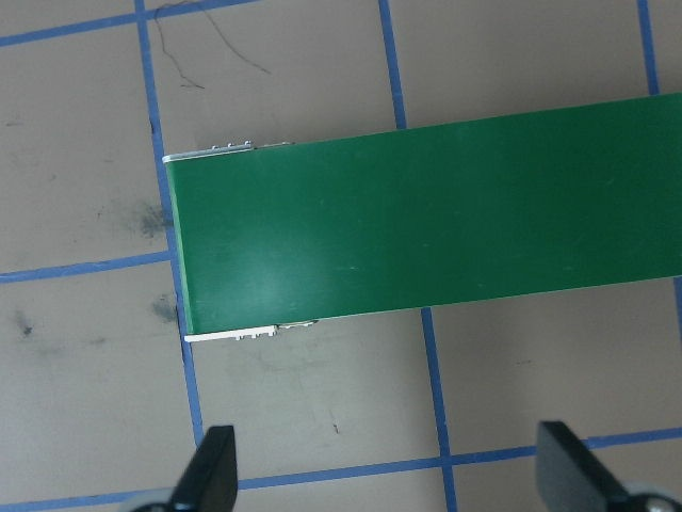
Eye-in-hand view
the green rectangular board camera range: 41 cm
